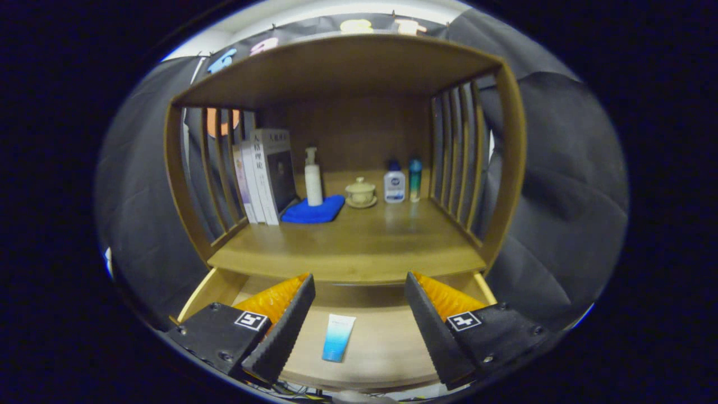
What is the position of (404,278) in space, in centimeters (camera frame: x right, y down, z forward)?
(5.9, 12.3, 23.9)

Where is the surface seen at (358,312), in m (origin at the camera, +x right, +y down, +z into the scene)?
(-0.011, 0.226, 0.272)

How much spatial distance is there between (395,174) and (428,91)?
0.928ft

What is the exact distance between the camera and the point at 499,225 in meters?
0.212

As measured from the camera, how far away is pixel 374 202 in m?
0.505

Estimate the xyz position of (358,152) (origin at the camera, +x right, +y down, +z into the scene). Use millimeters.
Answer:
(-17, -172, 502)

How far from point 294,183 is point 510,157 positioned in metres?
0.548

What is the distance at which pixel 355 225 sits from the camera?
407 mm

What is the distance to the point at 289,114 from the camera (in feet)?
1.438

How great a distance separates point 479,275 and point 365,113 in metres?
0.514

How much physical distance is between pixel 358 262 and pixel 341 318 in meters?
0.131

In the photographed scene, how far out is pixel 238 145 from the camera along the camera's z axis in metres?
0.330

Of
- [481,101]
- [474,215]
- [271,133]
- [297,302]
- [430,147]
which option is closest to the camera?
[297,302]

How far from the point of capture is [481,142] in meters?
0.241

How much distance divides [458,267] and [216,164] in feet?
1.779

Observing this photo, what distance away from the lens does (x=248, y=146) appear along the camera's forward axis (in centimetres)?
33.1

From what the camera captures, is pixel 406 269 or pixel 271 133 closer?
pixel 406 269

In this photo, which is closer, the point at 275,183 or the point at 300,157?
the point at 275,183

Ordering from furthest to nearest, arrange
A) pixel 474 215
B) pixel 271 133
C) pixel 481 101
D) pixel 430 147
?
pixel 430 147, pixel 271 133, pixel 474 215, pixel 481 101

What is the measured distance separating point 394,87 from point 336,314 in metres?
0.567

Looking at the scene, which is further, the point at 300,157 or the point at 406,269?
the point at 300,157

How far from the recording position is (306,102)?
1.399 ft

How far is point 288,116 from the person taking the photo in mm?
442
